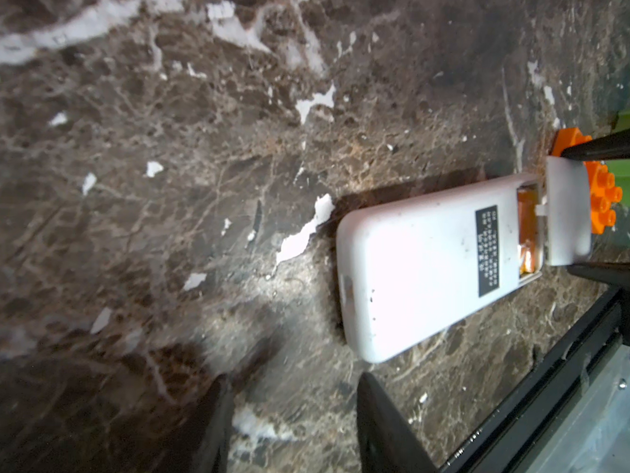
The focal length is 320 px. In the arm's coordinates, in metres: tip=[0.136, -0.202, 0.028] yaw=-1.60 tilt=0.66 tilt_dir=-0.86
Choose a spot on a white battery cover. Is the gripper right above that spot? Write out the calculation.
White battery cover: at (566, 210)
Going straight down, the gripper lands at: (260, 363)
Gap right in the picture ~ 0.144 m
Gap up in the picture ~ 0.048 m
Picture right, in the arm's axes = (cos(yaw), sin(yaw)) = (cos(-1.60), sin(-1.60)) = (-0.029, -1.000)
Picture up, in the arm's axes = (-sin(yaw), cos(yaw)) = (1.000, -0.029)
Move = gap right * picture right + gap up * picture up = 0.144 * (-0.029, -1.000) + 0.048 * (1.000, -0.029) = (0.044, -0.145) m
Goal = tip + move = (0.136, -0.202) + (0.044, -0.145) = (0.180, -0.347) m
Distance to move = sqrt(0.044**2 + (-0.145)**2) = 0.152 m
Lined up (within 0.02 m)? 0.152 >= 0.02, so no
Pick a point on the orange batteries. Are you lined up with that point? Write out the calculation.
Orange batteries: at (528, 230)
Going straight down, the gripper lands at: (260, 363)
Gap right in the picture ~ 0.141 m
Gap up in the picture ~ 0.038 m
Picture right, in the arm's axes = (cos(yaw), sin(yaw)) = (cos(-1.60), sin(-1.60)) = (-0.029, -1.000)
Picture up, in the arm's axes = (-sin(yaw), cos(yaw)) = (1.000, -0.029)
Move = gap right * picture right + gap up * picture up = 0.141 * (-0.029, -1.000) + 0.038 * (1.000, -0.029) = (0.034, -0.142) m
Goal = tip + move = (0.136, -0.202) + (0.034, -0.142) = (0.170, -0.344) m
Distance to move = sqrt(0.034**2 + (-0.142)**2) = 0.146 m
Lined up (within 0.02 m)? 0.146 >= 0.02, so no
